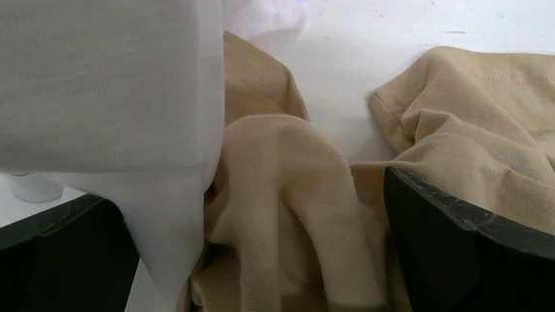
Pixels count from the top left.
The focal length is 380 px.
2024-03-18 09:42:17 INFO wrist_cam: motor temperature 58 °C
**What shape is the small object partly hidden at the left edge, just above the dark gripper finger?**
Round, like a short cylinder

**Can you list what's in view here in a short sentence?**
There is white cloth, tan cloth, a small round whitish object, a pale surface and two dark gripper fingers.

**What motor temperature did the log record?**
58 °C

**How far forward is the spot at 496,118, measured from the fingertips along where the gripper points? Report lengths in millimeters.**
27 millimetres forward.

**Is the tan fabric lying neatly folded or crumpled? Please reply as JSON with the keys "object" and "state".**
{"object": "tan fabric", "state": "crumpled"}

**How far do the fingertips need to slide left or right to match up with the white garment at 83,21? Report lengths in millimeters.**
Just about 32 millimetres to the left.

